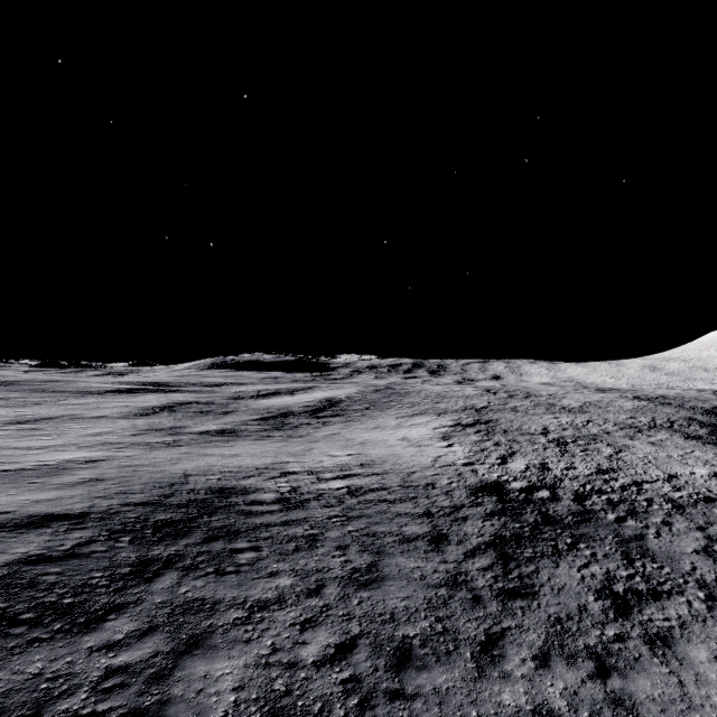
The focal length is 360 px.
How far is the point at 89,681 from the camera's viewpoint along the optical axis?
5.98 m

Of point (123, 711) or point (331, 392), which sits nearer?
point (123, 711)

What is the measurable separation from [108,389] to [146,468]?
51700 mm

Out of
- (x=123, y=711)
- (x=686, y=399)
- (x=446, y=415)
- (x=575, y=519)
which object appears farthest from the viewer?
(x=686, y=399)

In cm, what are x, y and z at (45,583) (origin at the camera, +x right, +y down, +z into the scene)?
(-723, 518, 827)

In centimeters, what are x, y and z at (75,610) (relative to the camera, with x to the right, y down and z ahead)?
(-597, 531, 756)

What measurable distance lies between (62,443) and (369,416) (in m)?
27.5

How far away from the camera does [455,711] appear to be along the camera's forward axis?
619cm

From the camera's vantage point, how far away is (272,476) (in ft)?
59.4

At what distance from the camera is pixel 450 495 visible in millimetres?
16812

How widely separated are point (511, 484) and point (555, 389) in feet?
197

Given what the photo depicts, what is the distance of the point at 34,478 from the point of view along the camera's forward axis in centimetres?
1500

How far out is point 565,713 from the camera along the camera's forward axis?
21.0 feet

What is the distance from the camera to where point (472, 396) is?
185 ft

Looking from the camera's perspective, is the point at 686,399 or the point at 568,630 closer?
the point at 568,630

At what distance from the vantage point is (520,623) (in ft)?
28.3

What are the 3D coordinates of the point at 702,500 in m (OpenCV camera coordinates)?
(16.04, 6.60, 16.69)

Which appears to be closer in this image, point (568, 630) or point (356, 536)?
point (568, 630)

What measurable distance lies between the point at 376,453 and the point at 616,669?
692 inches

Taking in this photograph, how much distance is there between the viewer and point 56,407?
38312 millimetres

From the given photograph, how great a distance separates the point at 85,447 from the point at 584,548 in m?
25.6

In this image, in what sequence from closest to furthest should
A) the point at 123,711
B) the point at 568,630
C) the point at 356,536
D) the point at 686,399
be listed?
the point at 123,711
the point at 568,630
the point at 356,536
the point at 686,399

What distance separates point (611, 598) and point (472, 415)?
32.4 m
